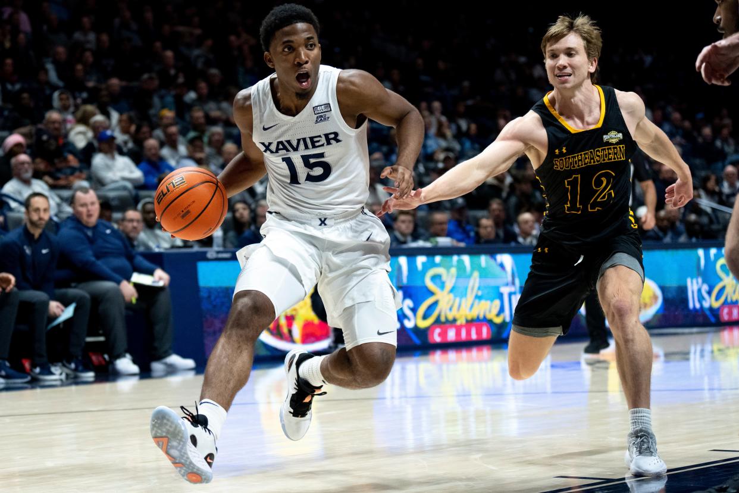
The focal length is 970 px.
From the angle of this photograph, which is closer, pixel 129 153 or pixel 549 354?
pixel 549 354

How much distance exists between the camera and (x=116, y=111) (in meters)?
13.7

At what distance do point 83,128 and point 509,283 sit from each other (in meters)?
5.94

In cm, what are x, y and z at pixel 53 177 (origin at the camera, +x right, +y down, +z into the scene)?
(-388, -85, 1188)

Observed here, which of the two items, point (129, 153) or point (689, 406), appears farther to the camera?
point (129, 153)

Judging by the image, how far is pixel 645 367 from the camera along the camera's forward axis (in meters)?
4.46

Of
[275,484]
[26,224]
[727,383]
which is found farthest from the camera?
[26,224]

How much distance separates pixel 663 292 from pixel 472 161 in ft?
33.3

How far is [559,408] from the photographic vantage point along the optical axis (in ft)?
21.7

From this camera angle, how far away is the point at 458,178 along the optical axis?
479cm

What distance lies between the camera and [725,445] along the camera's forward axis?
490 cm

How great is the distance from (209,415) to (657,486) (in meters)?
1.83

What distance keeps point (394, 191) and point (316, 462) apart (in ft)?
4.70

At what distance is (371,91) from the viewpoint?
4785 mm

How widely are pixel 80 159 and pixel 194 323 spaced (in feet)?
11.1

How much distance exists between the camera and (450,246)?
12.2m

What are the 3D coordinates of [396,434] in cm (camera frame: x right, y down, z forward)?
(16, 110, 565)

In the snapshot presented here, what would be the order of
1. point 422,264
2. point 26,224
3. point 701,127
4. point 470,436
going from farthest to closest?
point 701,127, point 422,264, point 26,224, point 470,436

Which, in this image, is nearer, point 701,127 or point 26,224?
point 26,224

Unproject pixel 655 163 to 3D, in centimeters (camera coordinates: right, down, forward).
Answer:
(531, -154, 1792)

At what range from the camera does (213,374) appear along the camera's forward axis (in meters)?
4.05

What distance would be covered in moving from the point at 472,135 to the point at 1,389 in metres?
11.0

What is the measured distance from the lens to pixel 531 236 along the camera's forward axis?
13578 mm
